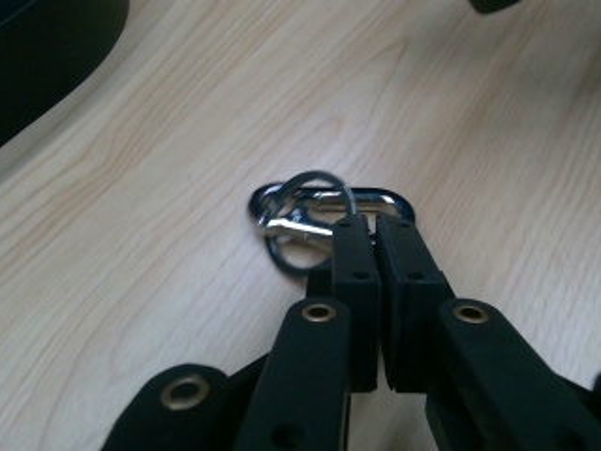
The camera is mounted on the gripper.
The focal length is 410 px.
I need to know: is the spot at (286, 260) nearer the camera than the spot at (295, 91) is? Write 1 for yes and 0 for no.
1
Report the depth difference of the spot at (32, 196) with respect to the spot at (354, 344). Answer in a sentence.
Relative to the spot at (354, 344), the spot at (32, 196) is further back by 0.064 meters.
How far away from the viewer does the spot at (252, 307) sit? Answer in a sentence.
The camera's distance to the spot at (252, 307) comes out to 0.112 meters.
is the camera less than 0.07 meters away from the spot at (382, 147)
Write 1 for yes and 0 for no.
0
